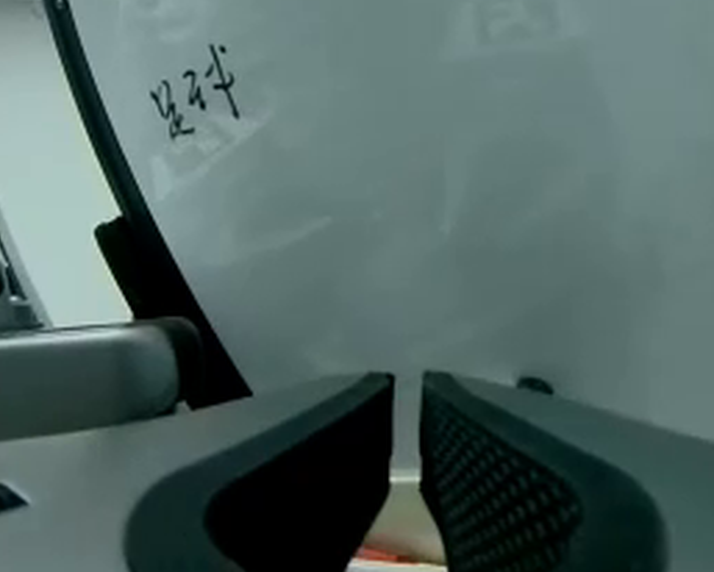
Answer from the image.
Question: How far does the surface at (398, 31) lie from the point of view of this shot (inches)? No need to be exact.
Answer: 4 in

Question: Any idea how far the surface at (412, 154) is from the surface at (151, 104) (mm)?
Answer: 121 mm

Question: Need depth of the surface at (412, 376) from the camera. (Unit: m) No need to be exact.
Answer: 0.17 m

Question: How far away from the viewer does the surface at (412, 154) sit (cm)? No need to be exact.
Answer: 12 cm

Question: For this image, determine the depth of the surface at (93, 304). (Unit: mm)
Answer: 1985 mm

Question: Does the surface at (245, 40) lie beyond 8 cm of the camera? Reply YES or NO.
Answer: YES

